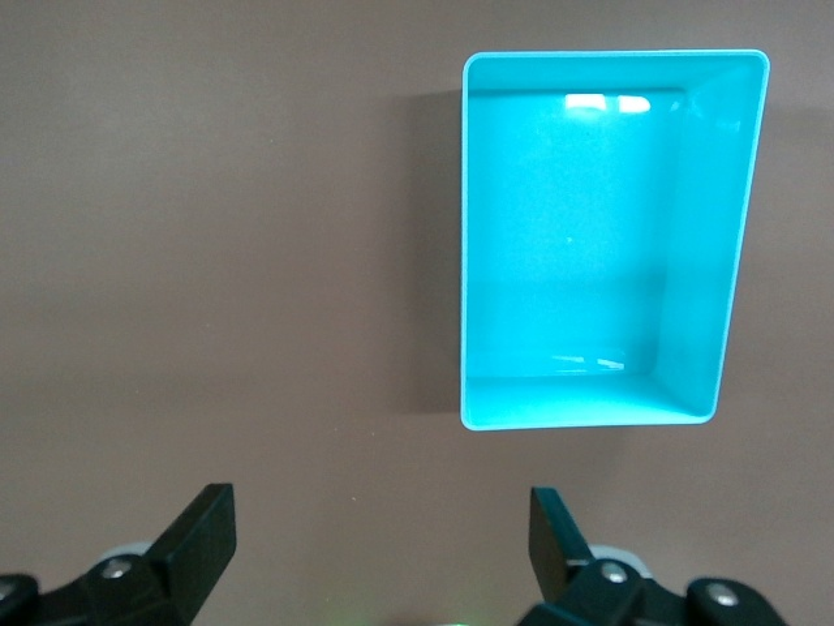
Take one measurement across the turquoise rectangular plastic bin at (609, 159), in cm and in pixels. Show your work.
Physical size ≈ 24.8 cm
Edges: (463, 239), (741, 240)
Apparent size = √((741 − 463)² + (240 − 239)²) = 278 px
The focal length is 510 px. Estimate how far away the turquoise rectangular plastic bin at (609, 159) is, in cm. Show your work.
Distance = focal length × physical size / apparent size = 510 × 24.8 / 278 = 45.5 cm
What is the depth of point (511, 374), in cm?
56.2
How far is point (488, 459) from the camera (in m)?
0.59
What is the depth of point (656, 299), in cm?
54.3
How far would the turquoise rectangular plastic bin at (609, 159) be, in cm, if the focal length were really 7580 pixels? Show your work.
Distance = focal length × physical size / apparent size = 7580 × 24.8 / 278 = 676.2 cm
